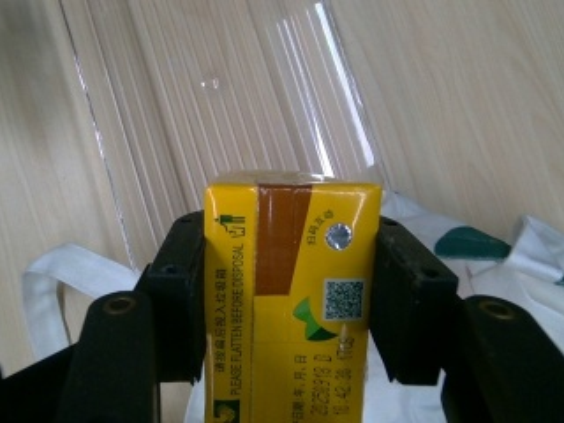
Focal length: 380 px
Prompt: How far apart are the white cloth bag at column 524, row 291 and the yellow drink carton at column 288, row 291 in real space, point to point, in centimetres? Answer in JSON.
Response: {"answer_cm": 20.8}

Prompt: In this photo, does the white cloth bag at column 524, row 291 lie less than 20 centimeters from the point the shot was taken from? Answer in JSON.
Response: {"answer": false}

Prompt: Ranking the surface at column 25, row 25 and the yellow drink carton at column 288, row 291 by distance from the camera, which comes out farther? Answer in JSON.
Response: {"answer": "surface at column 25, row 25"}

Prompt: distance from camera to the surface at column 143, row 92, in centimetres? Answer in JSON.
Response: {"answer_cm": 29.0}

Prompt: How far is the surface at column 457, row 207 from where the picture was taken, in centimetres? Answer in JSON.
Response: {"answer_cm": 31.6}

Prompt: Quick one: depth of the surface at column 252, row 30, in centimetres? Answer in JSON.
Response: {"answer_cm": 30.5}

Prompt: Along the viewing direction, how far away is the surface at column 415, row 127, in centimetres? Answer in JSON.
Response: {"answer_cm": 31.6}

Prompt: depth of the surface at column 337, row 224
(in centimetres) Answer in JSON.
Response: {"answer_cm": 8.6}

